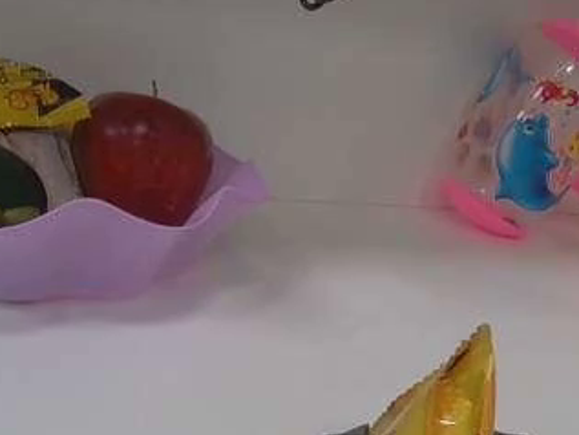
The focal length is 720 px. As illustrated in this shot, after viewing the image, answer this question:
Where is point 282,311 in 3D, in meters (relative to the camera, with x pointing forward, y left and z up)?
(0.373, 0.003, -0.049)

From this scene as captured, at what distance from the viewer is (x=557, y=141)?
1.716 feet

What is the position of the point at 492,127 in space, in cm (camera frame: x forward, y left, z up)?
(55.1, -15.9, 7.1)

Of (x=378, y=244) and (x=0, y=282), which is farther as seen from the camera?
(x=378, y=244)

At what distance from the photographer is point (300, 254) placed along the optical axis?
455 mm

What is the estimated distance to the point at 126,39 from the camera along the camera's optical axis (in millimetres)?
487

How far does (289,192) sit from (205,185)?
15.0 cm

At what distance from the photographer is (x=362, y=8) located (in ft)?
1.760

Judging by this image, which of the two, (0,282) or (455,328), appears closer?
(0,282)

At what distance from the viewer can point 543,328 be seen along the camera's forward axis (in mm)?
399

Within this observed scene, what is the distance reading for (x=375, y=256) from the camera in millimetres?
474

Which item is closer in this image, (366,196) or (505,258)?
(505,258)

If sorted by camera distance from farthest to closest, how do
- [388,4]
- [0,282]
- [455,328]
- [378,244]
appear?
[388,4]
[378,244]
[455,328]
[0,282]

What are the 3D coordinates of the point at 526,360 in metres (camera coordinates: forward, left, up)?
(0.355, -0.123, -0.074)

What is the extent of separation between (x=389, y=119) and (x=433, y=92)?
44 mm

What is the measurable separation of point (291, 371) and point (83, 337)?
90mm

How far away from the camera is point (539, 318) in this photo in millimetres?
411

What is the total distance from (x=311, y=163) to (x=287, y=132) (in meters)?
0.032

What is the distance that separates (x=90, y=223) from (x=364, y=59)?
310mm

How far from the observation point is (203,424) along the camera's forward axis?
0.879 feet

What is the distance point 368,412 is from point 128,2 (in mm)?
316

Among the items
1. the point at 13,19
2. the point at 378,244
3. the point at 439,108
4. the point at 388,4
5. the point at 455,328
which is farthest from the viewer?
the point at 439,108

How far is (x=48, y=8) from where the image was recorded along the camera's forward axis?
0.466 meters
